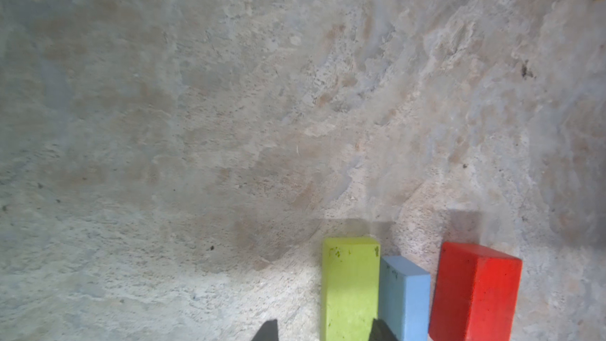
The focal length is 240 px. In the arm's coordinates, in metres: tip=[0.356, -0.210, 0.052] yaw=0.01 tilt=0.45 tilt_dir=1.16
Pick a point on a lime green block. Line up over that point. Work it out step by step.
Lime green block: at (349, 298)
Spot straight below the gripper: (306, 286)
Gap right in the picture ≈ 0.020 m
Gap up in the picture ≈ 0.000 m
Picture right, in the arm's axes = (cos(yaw), sin(yaw)) = (cos(0.01), sin(0.01)) = (1.000, 0.010)
Picture up, in the arm's axes = (-sin(yaw), cos(yaw)) = (-0.010, 1.000)
Move = gap right × picture right + gap up × picture up = 0.020 × (1.000, 0.010) + 0.000 × (-0.010, 1.000) = (0.020, 0.000) m
Target = tip + move = (0.356, -0.210) + (0.020, 0.000) = (0.376, -0.210) m
Distance to move = √(0.020² + 0.000²) = 0.02000 m
Already lined up (within 0.02 m)? 0.02000 ≥ 0.02, so no
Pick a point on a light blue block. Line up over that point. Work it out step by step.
Light blue block: at (403, 301)
Spot straight below the gripper: (306, 286)
Gap right in the picture ≈ 0.046 m
Gap up in the picture ≈ 0.000 m
Picture right, in the arm's axes = (cos(yaw), sin(yaw)) = (cos(0.01), sin(0.01)) = (1.000, 0.010)
Picture up, in the arm's axes = (-sin(yaw), cos(yaw)) = (-0.010, 1.000)
Move = gap right × picture right + gap up × picture up = 0.046 × (1.000, 0.010) + 0.000 × (-0.010, 1.000) = (0.046, 0.000) m
Target = tip + move = (0.356, -0.210) + (0.046, 0.000) = (0.402, -0.210) m
Distance to move = √(0.046² + 0.000²) = 0.046 m
Already lined up (within 0.02 m)? 0.046 ≥ 0.02, so no
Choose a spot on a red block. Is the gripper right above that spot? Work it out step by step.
Red block: at (473, 305)
Spot straight below the gripper: (306, 286)
Gap right in the picture ≈ 0.086 m
Gap up in the picture ≈ -0.005 m
Picture right, in the arm's axes = (cos(yaw), sin(yaw)) = (cos(0.01), sin(0.01)) = (1.000, 0.010)
Picture up, in the arm's axes = (-sin(yaw), cos(yaw)) = (-0.010, 1.000)
Move = gap right × picture right + gap up × picture up = 0.086 × (1.000, 0.010) + (-0.005) × (-0.010, 1.000) = (0.086, -0.004) m
Target = tip + move = (0.356, -0.210) + (0.086, -0.004) = (0.442, -0.214) m
Distance to move = √(0.086² + (-0.004)²) = 0.086 m
Lined up (within 0.02 m)? 0.086 ≥ 0.02, so no
